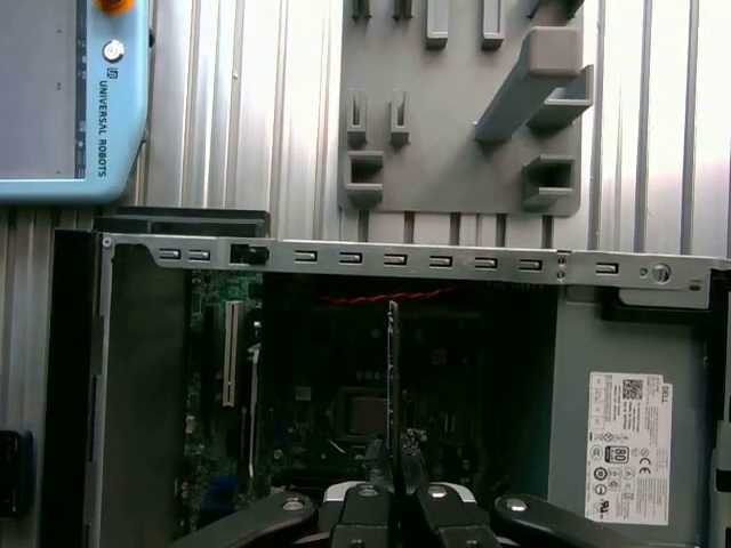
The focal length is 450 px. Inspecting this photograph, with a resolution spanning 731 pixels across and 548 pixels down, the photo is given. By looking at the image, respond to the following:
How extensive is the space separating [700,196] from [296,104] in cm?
35.7

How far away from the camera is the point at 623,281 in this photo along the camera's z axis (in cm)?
22.0

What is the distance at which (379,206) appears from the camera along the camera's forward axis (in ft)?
1.275

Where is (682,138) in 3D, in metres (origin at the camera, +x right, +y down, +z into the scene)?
(0.274, -0.122, 0.385)

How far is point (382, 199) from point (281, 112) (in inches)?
4.70

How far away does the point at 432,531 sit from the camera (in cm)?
9.8

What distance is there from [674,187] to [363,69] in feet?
0.938

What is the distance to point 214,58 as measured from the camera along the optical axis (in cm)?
39.8

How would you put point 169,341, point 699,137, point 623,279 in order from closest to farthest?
1. point 623,279
2. point 169,341
3. point 699,137

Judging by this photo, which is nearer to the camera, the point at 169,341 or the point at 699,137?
the point at 169,341

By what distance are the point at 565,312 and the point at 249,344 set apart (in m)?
0.244

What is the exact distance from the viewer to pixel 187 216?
0.263 metres

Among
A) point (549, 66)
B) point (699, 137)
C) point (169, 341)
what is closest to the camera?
point (549, 66)

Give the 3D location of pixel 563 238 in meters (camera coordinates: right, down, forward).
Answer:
(0.171, -0.036, 0.387)

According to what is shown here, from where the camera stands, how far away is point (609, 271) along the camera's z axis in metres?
0.220

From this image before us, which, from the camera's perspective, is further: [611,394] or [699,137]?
[699,137]

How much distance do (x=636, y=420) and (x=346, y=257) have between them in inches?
6.76

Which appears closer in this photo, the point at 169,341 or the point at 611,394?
the point at 611,394

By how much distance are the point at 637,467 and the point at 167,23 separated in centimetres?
48.5

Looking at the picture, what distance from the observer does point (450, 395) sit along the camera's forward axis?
0.376m

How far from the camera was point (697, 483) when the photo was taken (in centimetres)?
23.0

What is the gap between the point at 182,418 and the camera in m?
0.380

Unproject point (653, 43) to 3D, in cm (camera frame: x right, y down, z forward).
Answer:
(25.1, -20.4, 38.7)
